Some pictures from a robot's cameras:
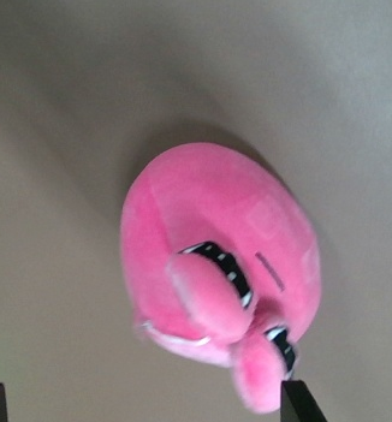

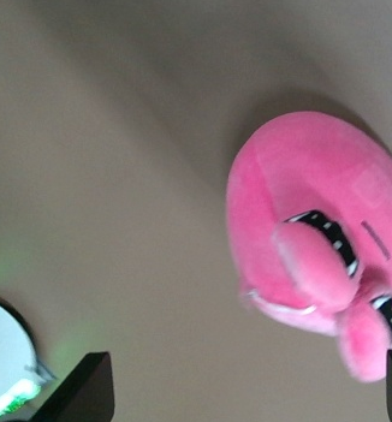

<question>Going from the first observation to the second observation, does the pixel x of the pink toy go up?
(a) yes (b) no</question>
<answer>(a)</answer>
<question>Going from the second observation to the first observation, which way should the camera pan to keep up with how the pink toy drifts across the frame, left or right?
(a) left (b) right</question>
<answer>(a)</answer>
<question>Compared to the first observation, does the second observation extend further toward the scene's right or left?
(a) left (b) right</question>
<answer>(a)</answer>
